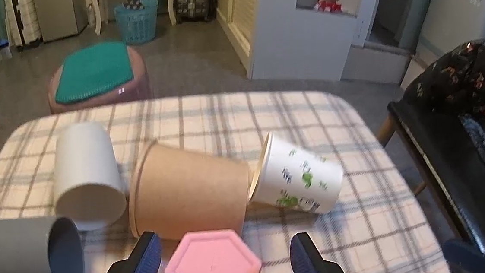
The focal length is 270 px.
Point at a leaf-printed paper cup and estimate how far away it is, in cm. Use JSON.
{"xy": [299, 180], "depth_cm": 23.4}
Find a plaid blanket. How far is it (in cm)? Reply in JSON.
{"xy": [364, 241], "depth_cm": 24.8}
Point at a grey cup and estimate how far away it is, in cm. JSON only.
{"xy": [27, 258], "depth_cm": 15.5}
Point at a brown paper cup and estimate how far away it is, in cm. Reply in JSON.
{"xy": [187, 193], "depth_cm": 19.3}
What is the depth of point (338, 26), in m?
1.233
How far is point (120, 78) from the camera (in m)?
0.531
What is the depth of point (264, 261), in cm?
23.6
